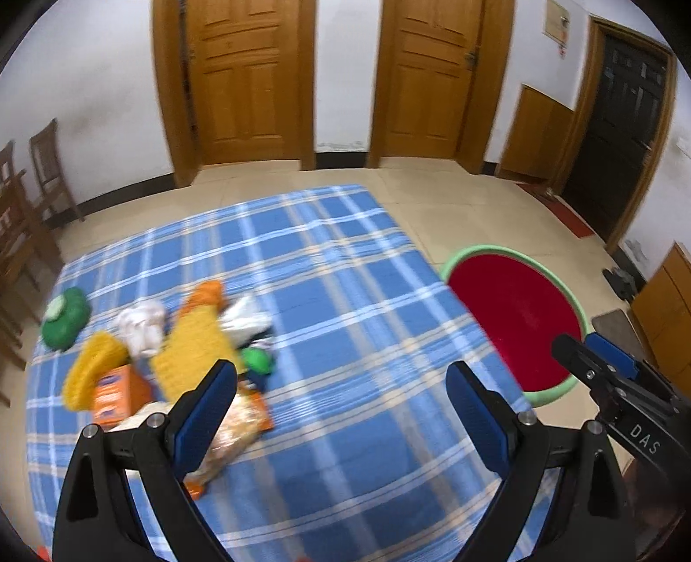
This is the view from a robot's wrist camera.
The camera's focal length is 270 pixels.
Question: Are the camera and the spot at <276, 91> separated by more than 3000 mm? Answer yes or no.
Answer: no

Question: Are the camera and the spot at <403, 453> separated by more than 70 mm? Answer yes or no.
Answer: yes

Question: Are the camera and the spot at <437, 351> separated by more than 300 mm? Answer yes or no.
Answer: no

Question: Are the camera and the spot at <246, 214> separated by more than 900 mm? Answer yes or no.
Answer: no

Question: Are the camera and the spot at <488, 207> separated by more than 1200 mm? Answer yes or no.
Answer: yes

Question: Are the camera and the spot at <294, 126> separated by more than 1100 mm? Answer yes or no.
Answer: yes

